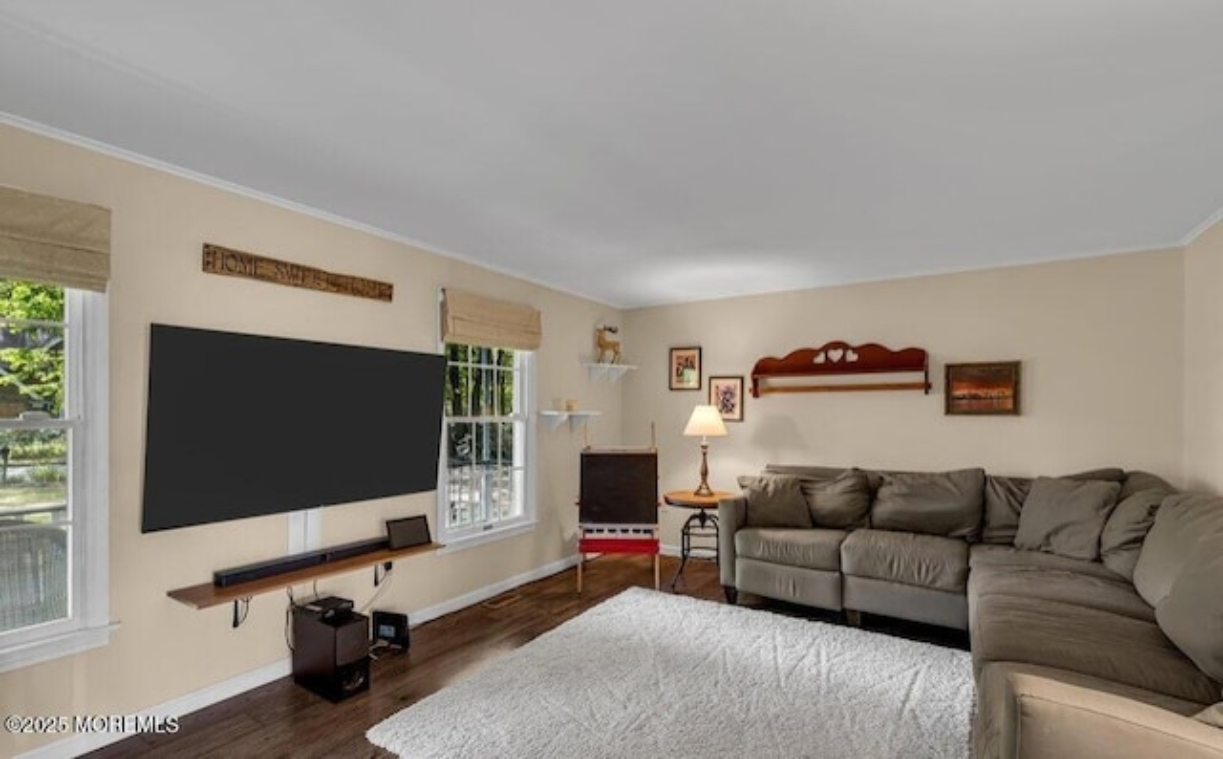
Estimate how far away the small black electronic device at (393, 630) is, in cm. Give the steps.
Edge pixels: (390, 611), (390, 647)
True size: about 20.3 cm
Size in pixels = 647 - 611 = 36 px
Focal length: about 580 px
Depth = focal length * true size / size in pixels = 580 * 20.3 / 36 = 327.1 cm
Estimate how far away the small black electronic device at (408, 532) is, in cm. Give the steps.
Edge pixels: (386, 536), (430, 529)
True size: about 26.3 cm
Size in pixels = sqrt((430 - 386)^2 + (536 - 529)^2) = 45 px
Depth = focal length * true size / size in pixels = 580 * 26.3 / 45 = 339.0 cm
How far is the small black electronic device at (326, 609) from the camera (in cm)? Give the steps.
Edge pixels: (306, 610), (353, 601)
True size: about 24.5 cm
Size in pixels = sqrt((353 - 306)^2 + (610 - 601)^2) = 48 px
Depth = focal length * true size / size in pixels = 580 * 24.5 / 48 = 296.0 cm
